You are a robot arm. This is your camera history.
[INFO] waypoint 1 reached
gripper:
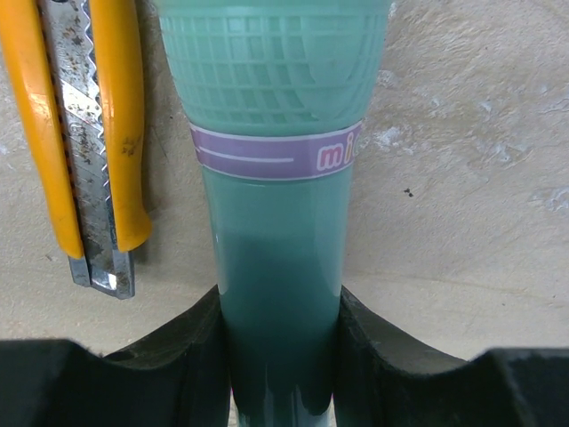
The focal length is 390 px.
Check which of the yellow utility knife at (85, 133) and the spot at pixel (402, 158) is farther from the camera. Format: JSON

{"estimate": "spot at pixel (402, 158)"}

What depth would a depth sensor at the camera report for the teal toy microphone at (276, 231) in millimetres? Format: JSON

{"estimate_mm": 88}

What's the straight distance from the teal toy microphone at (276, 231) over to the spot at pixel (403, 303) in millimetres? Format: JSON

{"estimate_mm": 98}

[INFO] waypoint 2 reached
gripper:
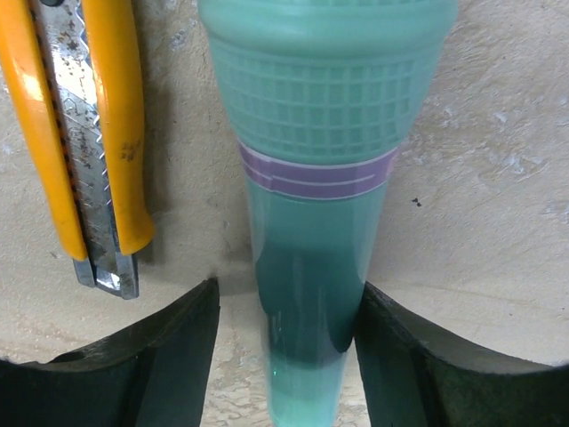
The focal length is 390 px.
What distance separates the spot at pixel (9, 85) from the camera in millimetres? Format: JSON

{"estimate_mm": 89}

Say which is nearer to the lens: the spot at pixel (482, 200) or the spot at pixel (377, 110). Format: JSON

{"estimate": "spot at pixel (377, 110)"}

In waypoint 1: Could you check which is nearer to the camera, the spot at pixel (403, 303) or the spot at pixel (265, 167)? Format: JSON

{"estimate": "spot at pixel (265, 167)"}

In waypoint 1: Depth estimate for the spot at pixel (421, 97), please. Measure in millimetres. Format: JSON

{"estimate_mm": 112}

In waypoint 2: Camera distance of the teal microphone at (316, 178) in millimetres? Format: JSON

{"estimate_mm": 83}

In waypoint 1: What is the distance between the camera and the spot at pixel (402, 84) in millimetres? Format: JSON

{"estimate_mm": 109}

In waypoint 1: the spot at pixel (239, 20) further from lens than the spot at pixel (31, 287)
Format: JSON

{"estimate": false}

